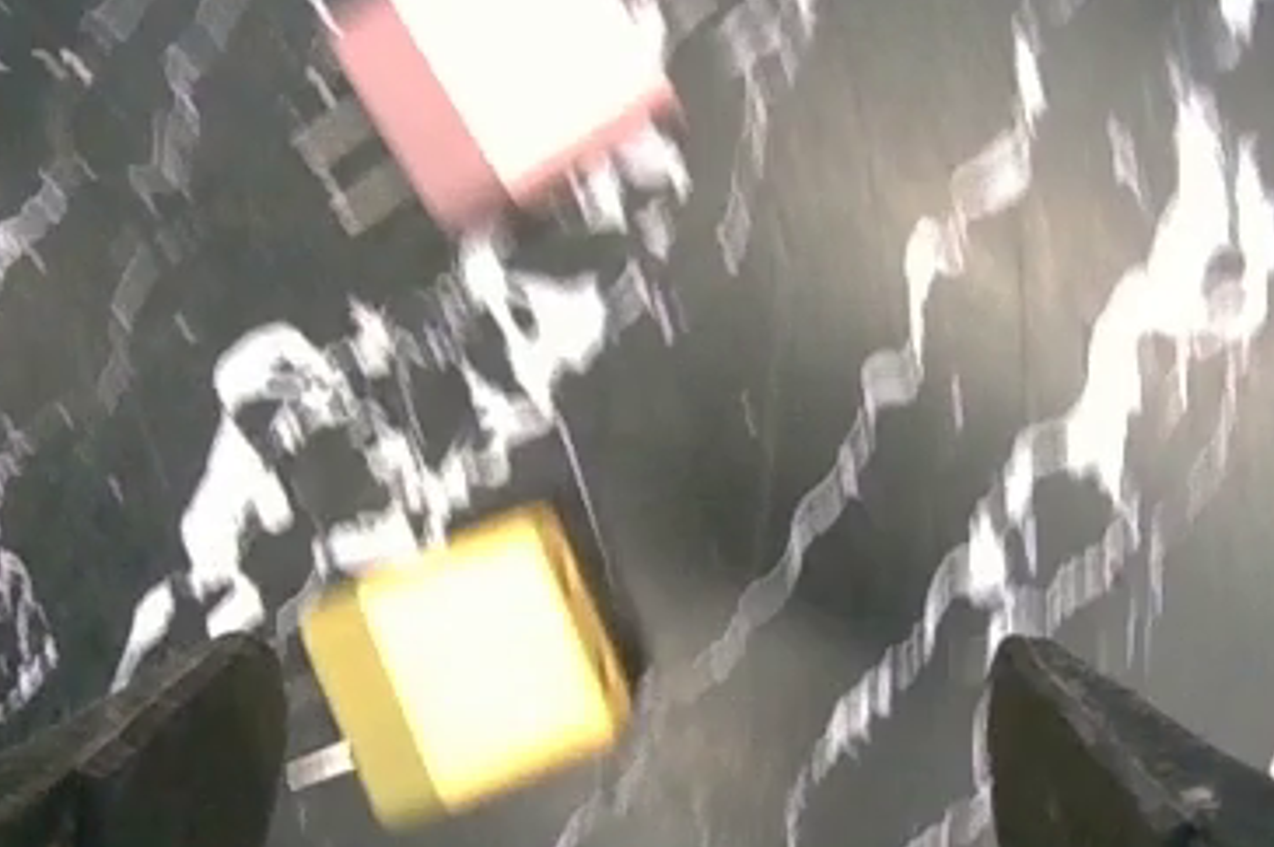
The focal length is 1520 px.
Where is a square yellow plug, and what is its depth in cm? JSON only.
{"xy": [460, 649], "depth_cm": 25.6}
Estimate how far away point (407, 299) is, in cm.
27.9
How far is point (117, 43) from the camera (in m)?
0.28
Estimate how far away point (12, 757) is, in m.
0.11
